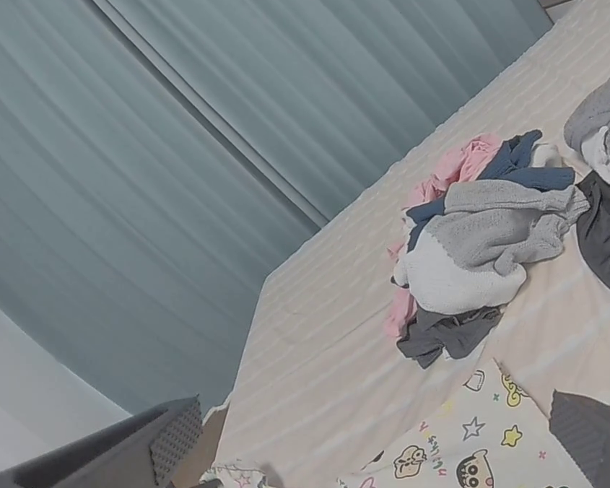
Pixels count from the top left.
What's the distance between the point at (486, 348) and the point at (456, 171) (centimetres)? Answer: 30.3 centimeters
camera to the point at (456, 171) distance pls
Answer in centimetres. Answer: 57.7 centimeters
distance camera the point at (486, 348)
Answer in centimetres. Answer: 40.7 centimeters
Who's closer to the camera, the point at (535, 160) or the point at (118, 9)? Answer: the point at (535, 160)
Determine whether the point at (55, 40) or the point at (232, 473) is closer to the camera. Answer: the point at (232, 473)
